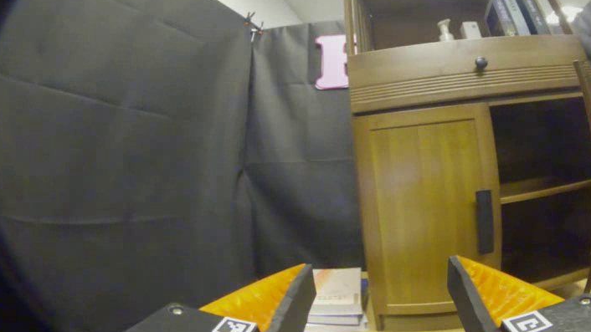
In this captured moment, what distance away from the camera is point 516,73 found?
0.954 feet

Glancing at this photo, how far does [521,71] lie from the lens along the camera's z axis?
286mm

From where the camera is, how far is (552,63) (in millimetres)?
260

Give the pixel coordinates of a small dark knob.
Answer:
(480, 63)

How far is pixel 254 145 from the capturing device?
95.2 cm

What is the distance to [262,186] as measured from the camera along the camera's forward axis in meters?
0.95

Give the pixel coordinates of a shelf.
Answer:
(545, 189)

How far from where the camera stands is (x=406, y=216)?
384mm

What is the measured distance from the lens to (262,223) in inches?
38.10

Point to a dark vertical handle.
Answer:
(484, 221)

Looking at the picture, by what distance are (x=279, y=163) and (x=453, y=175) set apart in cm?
64.2

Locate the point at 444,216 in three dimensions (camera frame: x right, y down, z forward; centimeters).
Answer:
(22.1, 9.5, 36.0)

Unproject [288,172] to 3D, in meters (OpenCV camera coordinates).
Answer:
(-0.025, 0.026, 0.910)

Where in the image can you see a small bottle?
(444, 31)

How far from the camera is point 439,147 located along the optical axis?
1.159 ft
